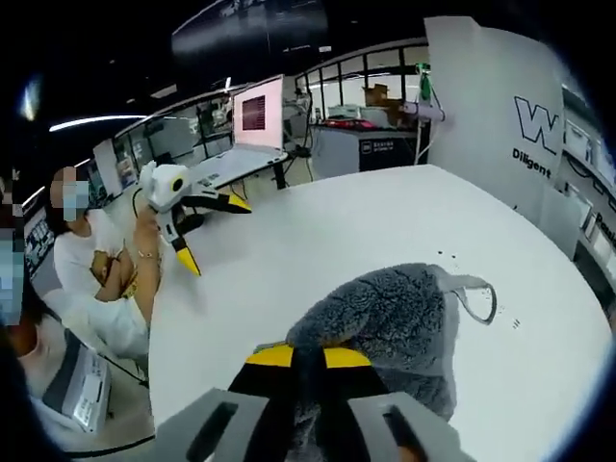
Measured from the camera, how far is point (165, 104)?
11.525 feet

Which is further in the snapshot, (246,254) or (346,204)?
(346,204)

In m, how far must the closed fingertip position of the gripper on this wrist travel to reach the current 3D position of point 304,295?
0.175

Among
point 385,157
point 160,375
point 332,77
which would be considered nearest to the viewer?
point 160,375

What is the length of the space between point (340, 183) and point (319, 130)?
217.7 centimetres

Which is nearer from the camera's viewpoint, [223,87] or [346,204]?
[346,204]

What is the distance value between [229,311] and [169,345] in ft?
0.396

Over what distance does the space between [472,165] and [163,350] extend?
8.938 feet

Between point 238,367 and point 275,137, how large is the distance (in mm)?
619

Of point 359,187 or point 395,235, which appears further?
point 359,187

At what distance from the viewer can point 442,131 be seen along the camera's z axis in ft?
5.581

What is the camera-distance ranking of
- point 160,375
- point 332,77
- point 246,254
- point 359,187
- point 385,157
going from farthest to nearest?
point 332,77 > point 385,157 > point 359,187 > point 246,254 > point 160,375

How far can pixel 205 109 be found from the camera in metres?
2.781

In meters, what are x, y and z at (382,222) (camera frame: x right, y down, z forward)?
(0.165, -0.055, 0.431)

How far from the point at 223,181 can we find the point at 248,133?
366mm

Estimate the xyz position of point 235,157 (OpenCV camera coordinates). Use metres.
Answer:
(-0.243, -0.298, 0.592)

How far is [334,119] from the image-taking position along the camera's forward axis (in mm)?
2132

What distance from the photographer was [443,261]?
320 mm

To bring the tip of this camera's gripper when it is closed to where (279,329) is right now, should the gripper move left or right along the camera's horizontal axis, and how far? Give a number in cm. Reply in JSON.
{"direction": "left", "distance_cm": 5.1}

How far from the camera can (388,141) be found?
2.025m

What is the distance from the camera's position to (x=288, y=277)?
33.2 cm

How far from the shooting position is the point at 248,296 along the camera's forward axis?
0.307m

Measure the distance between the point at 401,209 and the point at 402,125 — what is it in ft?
7.482

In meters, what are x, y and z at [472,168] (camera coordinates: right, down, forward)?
(1.861, -0.896, 1.617)

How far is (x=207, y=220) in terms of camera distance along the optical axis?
1.690 feet

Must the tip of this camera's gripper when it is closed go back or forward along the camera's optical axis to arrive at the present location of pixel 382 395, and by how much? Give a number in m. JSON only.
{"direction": "back", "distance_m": 0.071}

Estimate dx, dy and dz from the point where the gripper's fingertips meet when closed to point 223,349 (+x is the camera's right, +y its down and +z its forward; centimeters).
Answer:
(-12.8, 8.6, 10.8)
